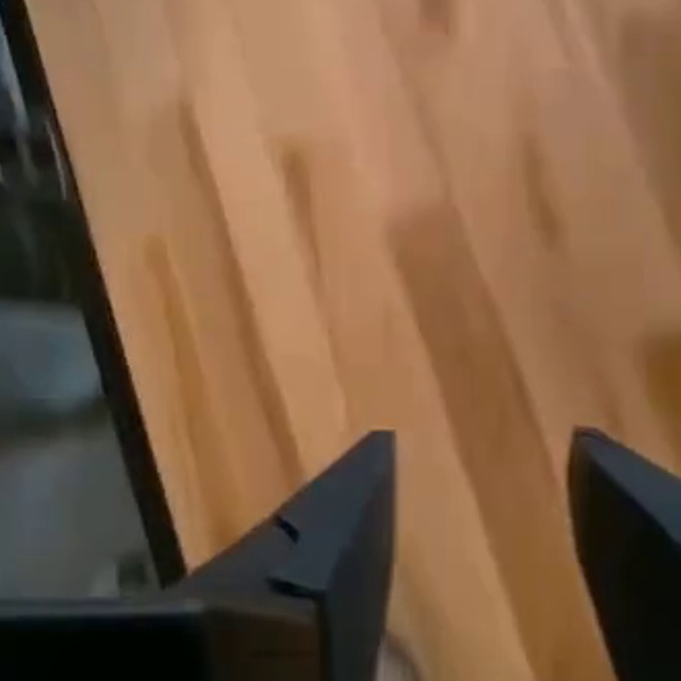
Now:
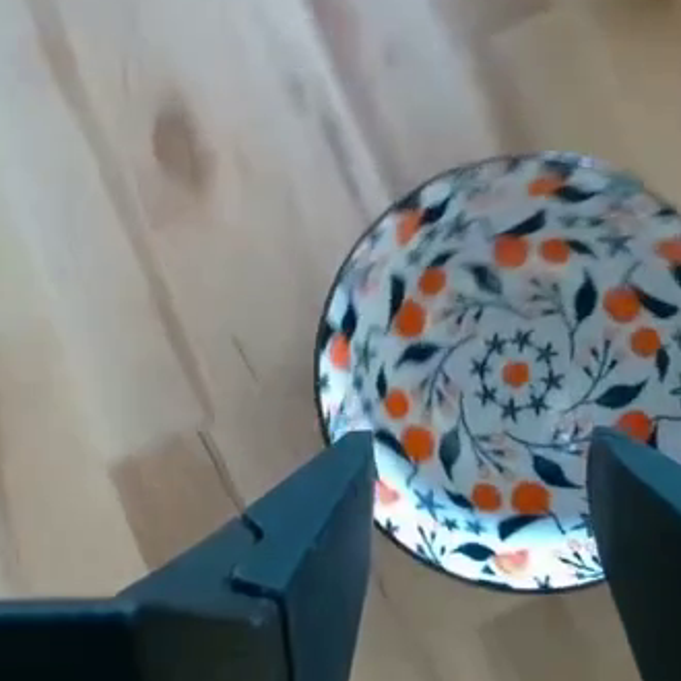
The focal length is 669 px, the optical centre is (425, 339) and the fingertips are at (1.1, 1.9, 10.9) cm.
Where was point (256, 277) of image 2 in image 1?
[489, 96]
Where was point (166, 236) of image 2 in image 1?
[426, 67]
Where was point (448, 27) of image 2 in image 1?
out of view
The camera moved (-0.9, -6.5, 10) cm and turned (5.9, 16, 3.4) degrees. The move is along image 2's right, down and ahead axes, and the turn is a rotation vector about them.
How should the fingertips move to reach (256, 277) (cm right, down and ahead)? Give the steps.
Match in image 1: (489, 96)
Lens distortion: small
With the camera's turn undone = (489, 96) rotated by (-5.9, -16, -3.4) degrees = (289, 171)
Parallax in y = 171 − 277 = -106 px
Pixels from centre = 171 − 339 = -168 px
Depth = (focal length × move down − pixels from centre × move ahead) ÷ parallax = (669 × (-6.5) − (-168) × 10) ÷ (-106) = (-4348.5 − (-1680)) ÷ (-106) = -2668.5 ÷ (-106) = 25.2 cm
Right of the camera = (x − centre x) × depth ÷ focal length = (256 − 425) × 25.2 ÷ 669 = -6.4 cm
Down from the camera = (y − centre y) × depth ÷ focal length = (277 − 339) × 25.2 ÷ 669 = -2.3 cm
Offset = (right, down, depth) − fingertips = (-6.4, -2.3, 25.2) − (1.1, 1.9, 10.9) = (-7.5, -4.2, 14.3) cm
Would closing now pinch that exact spot? no
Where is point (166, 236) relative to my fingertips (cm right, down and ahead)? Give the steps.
Match in image 1: (426, 67)
Lens distortion: small
With the camera's turn undone = (426, 67) rotated by (-5.9, -16, -3.4) degrees = (223, 141)
Parallax in y = 141 − 236 = -95 px
Pixels from centre = 141 − 339 = -198 px
Depth = (focal length × move down − pixels from centre × move ahead) ÷ parallax = (669 × (-6.5) − (-198) × 10) ÷ (-95) = (-4348.5 − (-1980)) ÷ (-95) = -2368.5 ÷ (-95) = 24.9 cm
Right of the camera = (x − centre x) × depth ÷ focal length = (166 − 425) × 24.9 ÷ 669 = -9.6 cm
Down from the camera = (y − centre y) × depth ÷ focal length = (236 − 339) × 24.9 ÷ 669 = -3.8 cm
Offset = (right, down, depth) − fingertips = (-9.6, -3.8, 24.9) − (1.1, 1.9, 10.9) = (-10.7, -5.7, 14.0) cm
Would closing now pinch that exact spot? no
